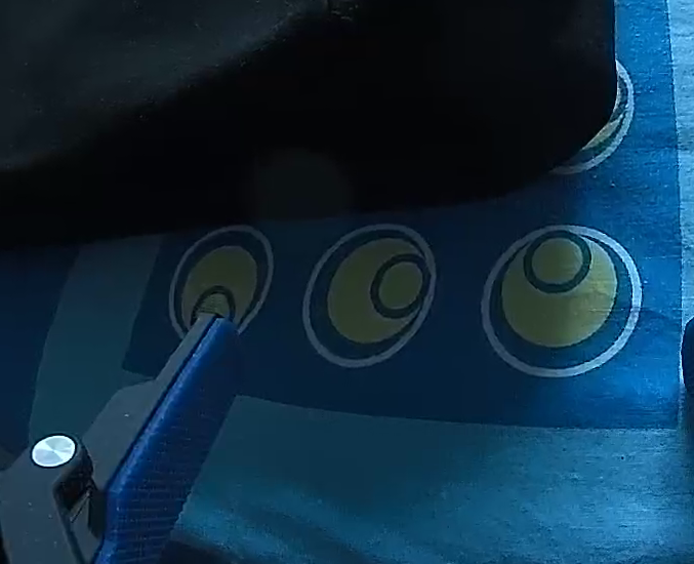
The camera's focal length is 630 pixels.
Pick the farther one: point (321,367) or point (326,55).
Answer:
point (321,367)
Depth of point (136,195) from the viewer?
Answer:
16.1 centimeters
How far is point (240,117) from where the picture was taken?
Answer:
13.5 centimeters
